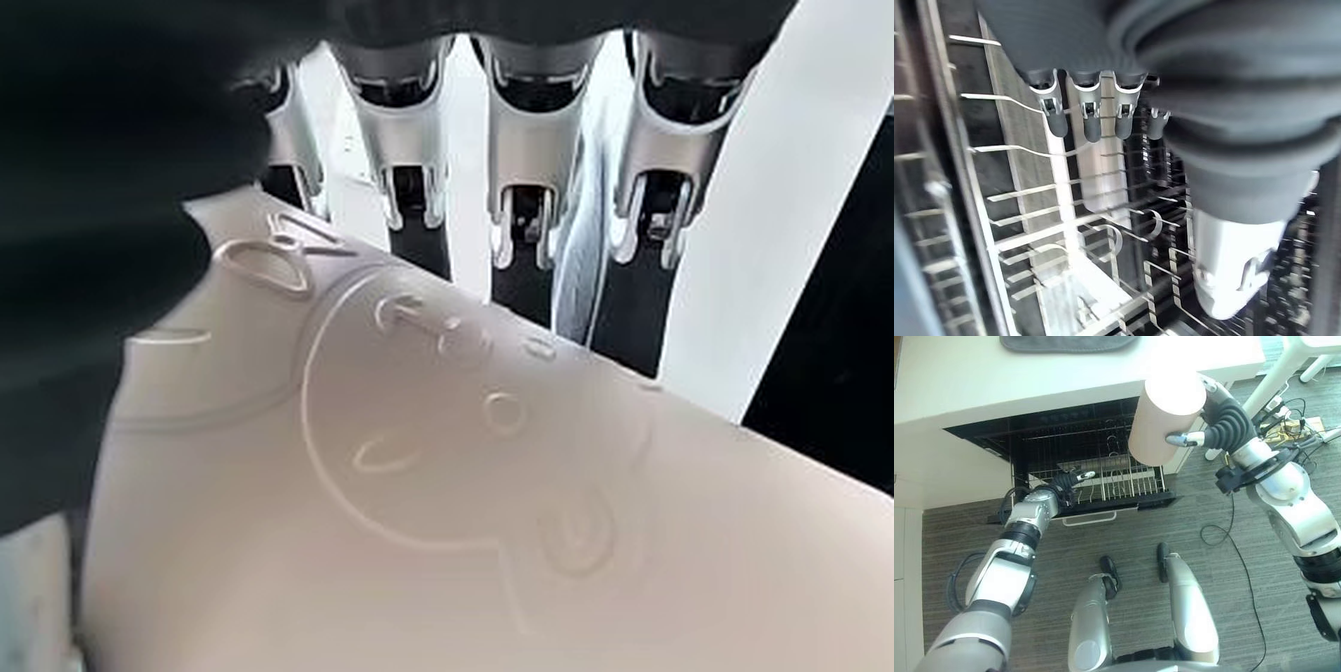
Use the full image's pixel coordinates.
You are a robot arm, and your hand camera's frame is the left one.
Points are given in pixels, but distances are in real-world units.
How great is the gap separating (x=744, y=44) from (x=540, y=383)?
0.144 ft

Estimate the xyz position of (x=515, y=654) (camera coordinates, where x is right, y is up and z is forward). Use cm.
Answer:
(0.8, -3.4, 7.8)

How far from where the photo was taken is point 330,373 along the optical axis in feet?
0.286

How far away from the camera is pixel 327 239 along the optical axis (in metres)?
0.100

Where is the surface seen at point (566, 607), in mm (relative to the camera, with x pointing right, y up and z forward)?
(13, -30, 80)

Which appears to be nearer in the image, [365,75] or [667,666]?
[667,666]

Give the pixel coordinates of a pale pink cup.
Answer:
(523, 589)

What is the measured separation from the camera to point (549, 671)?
0.255ft

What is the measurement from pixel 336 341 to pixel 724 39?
5.4cm

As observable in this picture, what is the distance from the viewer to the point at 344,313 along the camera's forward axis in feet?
0.299

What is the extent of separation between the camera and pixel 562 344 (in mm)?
98

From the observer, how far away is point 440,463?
8.5 cm

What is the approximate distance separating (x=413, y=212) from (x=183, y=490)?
8.6 cm

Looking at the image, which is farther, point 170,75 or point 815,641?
point 815,641

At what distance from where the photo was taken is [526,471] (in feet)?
0.284

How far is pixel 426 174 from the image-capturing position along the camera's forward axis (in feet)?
0.483

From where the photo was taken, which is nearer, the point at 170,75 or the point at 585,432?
the point at 170,75

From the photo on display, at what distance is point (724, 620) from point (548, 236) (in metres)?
0.078
